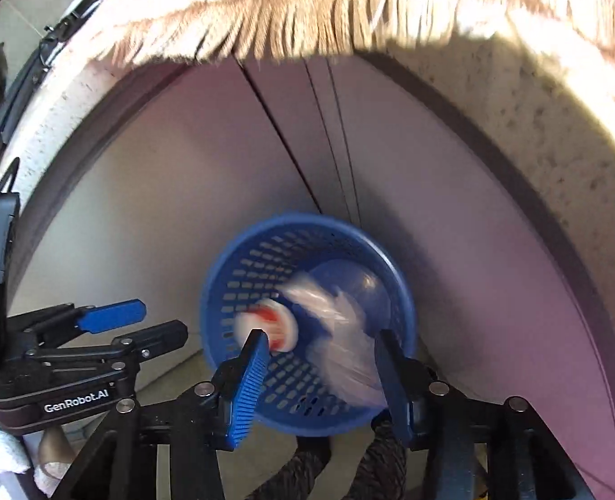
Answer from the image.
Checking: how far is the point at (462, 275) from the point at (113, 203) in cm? 31.7
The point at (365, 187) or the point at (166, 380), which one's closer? point at (365, 187)
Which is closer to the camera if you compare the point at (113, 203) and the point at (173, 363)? point at (113, 203)
